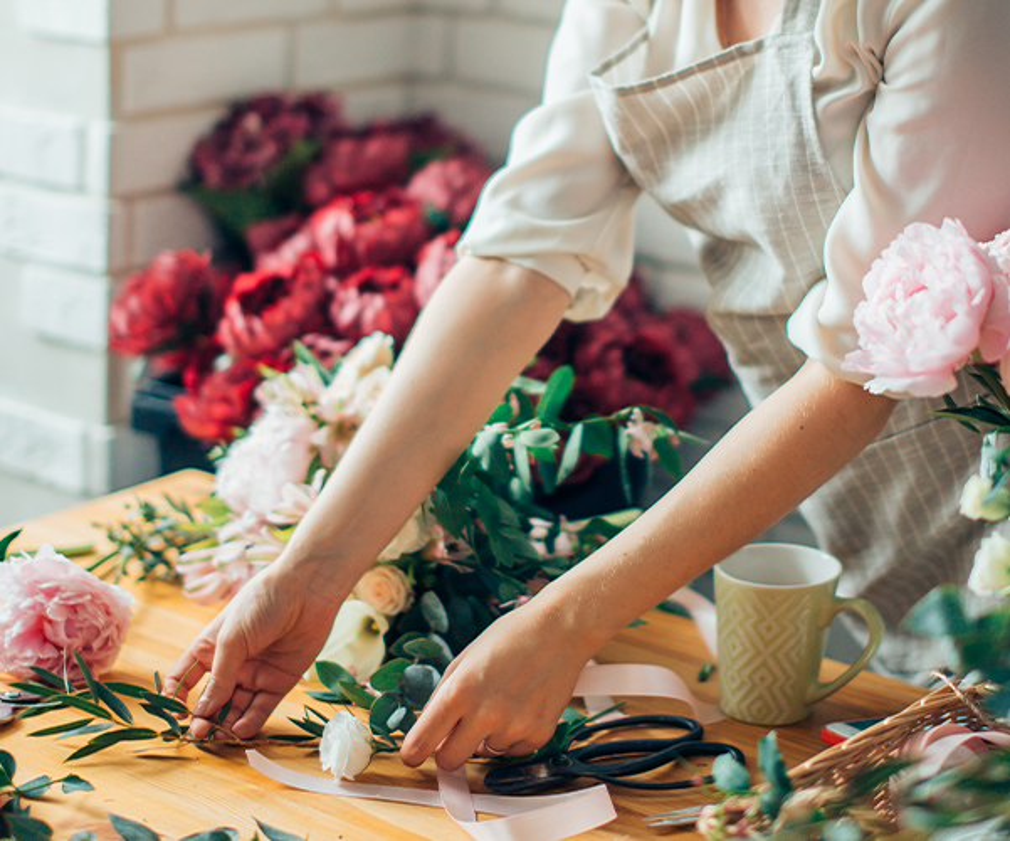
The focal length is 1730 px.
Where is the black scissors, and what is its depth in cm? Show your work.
Position in the image: (612, 756)
Edges: (484, 779), (736, 749)
Span in pixels = sqrt((736 - 484)**2 + (779 - 749)**2) = 254 px
Physical span ~ 15.3 cm
Distance from the camera = focal length * physical span / span in pixels = 1730 * 15.3 / 254 = 104.2 cm
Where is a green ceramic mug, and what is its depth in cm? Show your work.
Position in the image: (780, 631)
Edges: (767, 724), (794, 545)
Span in pixels = sqrt((794 - 767)**2 + (724 - 545)**2) = 181 px
Physical span ~ 11.5 cm
Distance from the camera = focal length * physical span / span in pixels = 1730 * 11.5 / 181 = 109.9 cm
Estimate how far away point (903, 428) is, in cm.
119.6
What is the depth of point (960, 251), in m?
0.887
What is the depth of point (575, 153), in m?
1.219
